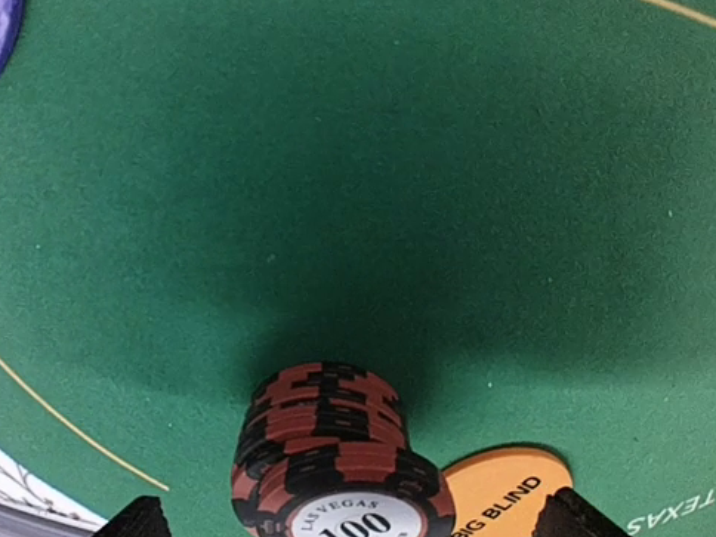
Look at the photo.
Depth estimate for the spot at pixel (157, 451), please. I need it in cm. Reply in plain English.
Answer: The spot at pixel (157, 451) has a depth from the camera of 12.6 cm.
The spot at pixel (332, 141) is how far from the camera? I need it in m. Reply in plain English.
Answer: In this image, the depth of the spot at pixel (332, 141) is roughly 0.090 m.
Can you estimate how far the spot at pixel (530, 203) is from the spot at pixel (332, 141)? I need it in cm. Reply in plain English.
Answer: Measured point to point, the spot at pixel (332, 141) and the spot at pixel (530, 203) are 4.1 cm apart.
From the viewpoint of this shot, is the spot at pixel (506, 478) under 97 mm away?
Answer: No.
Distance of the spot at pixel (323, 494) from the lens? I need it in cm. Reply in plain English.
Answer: Relative to the camera, the spot at pixel (323, 494) sits at a depth of 8.3 cm.
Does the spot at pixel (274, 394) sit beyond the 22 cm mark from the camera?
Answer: No.
